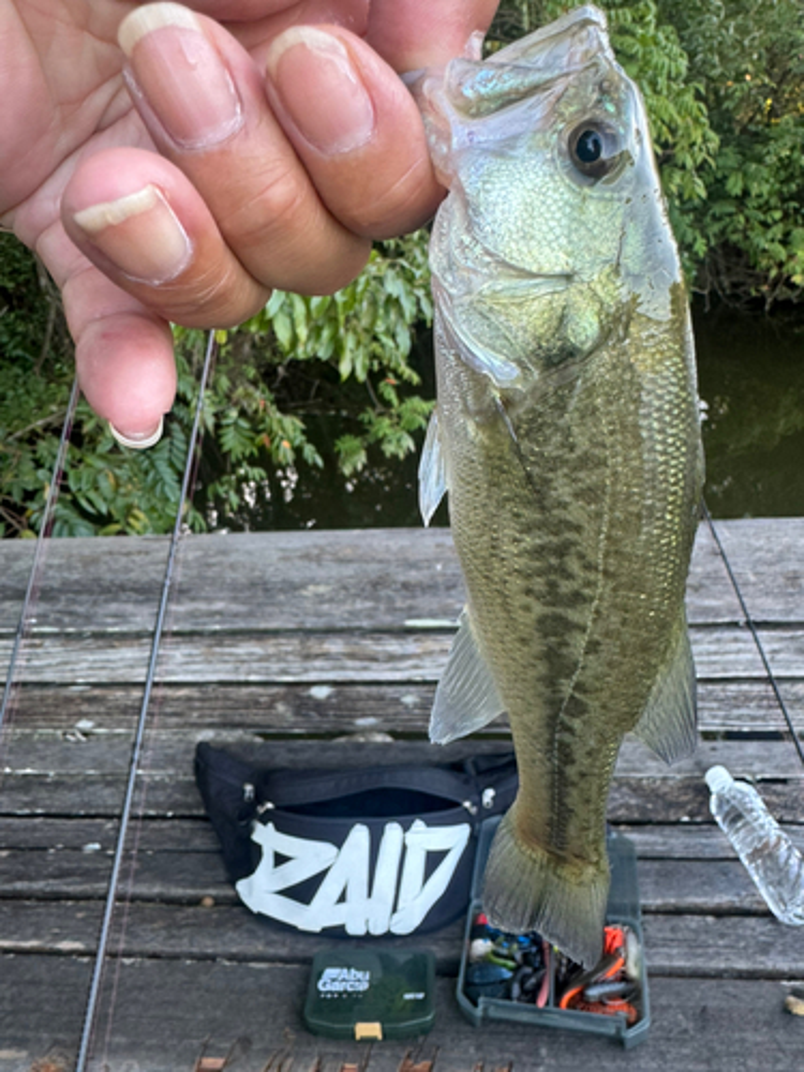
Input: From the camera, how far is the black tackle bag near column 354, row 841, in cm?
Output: 127.7cm
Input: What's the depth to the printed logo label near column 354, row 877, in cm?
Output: 127.4cm
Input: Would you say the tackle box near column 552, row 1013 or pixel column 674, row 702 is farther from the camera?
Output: the tackle box near column 552, row 1013
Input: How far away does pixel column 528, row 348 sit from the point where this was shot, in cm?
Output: 89.6cm
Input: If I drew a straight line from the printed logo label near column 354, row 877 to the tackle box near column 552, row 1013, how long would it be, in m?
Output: 0.239m
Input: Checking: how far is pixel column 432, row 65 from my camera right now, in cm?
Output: 86.0cm
